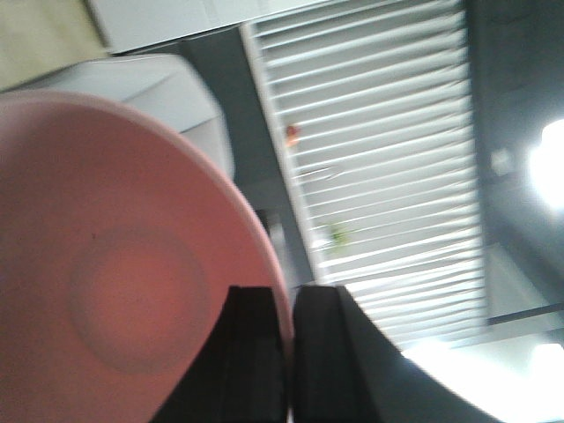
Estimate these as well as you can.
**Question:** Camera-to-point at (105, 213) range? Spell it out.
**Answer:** sixteen centimetres

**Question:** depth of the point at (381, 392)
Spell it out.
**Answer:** seven centimetres

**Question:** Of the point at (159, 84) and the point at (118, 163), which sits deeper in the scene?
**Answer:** the point at (159, 84)

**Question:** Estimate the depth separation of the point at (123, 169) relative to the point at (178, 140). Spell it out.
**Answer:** three centimetres

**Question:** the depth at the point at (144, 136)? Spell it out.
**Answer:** thirteen centimetres

